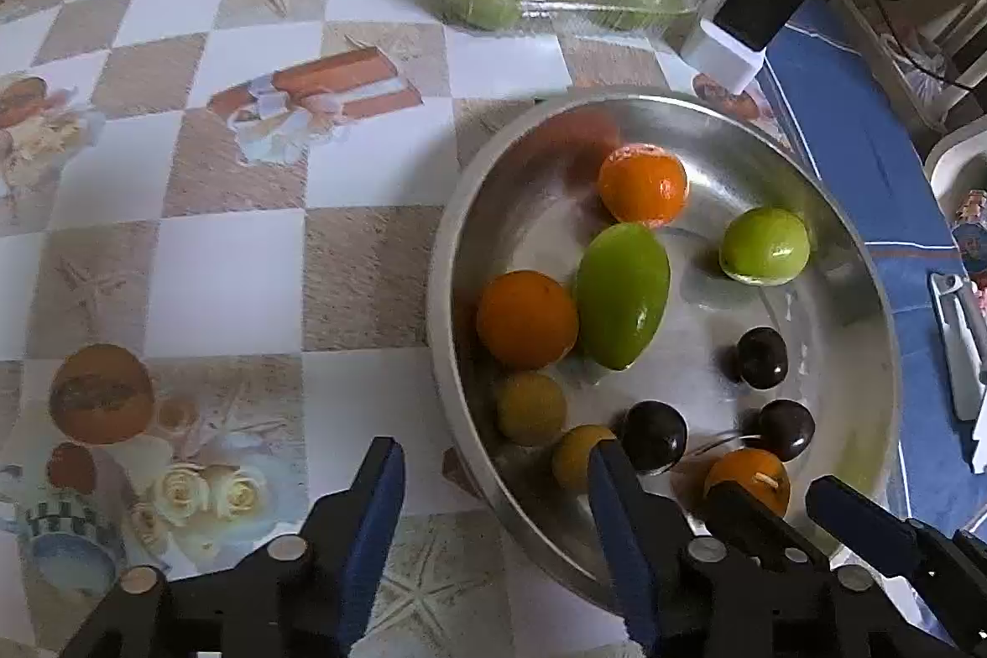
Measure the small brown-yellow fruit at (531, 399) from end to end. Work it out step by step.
Real size ≈ 2.5 cm
Edge pixels: (531, 372), (531, 446)
Size in pixels = 446 - 372 = 74 px
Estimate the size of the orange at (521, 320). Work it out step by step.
Real size ≈ 3.4 cm
Edge pixels: (476, 320), (577, 320)
Size in pixels = 577 - 476 = 101 px
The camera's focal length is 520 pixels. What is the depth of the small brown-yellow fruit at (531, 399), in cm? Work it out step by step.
Depth = focal length · real size / size in pixels = 520 · 2.5 / 74 = 17.6 cm
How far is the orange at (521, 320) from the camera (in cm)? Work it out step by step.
Depth = focal length · real size / size in pixels = 520 · 3.4 / 101 = 17.5 cm
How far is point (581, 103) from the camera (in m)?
0.206
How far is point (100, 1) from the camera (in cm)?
21.5
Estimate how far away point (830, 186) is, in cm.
27.7
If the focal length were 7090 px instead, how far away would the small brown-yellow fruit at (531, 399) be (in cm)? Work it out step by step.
Depth = focal length · real size / size in pixels = 7090 · 2.5 / 74 = 239.5 cm
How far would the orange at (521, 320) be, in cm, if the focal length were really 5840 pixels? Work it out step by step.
Depth = focal length · real size / size in pixels = 5840 · 3.4 / 101 = 196.6 cm
